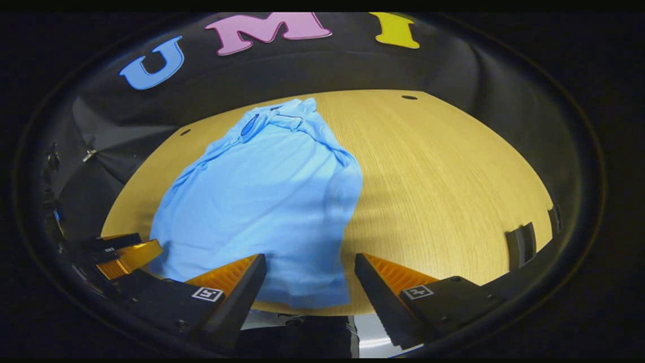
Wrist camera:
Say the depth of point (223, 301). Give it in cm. Its depth is about 5.5 cm.
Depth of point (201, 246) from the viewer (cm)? That's 17.6 cm.
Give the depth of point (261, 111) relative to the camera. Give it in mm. The depth is 478 mm.
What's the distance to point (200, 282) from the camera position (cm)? It's roughly 6.7 cm from the lens.
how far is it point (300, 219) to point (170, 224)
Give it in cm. They're about 25.2 cm apart.
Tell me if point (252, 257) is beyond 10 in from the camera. no
